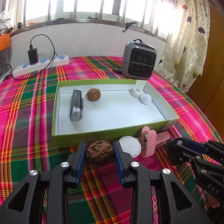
(1) Estimate the camera's range to the power strip at (42, 66). Measure in mm.
Solution: 345 millimeters
(2) Do you know how wide the walnut at (99, 153) is in mm?
Solution: 30 millimeters
(3) Distance of the black bike light at (76, 105) from the lens in mm?
Solution: 181 millimeters
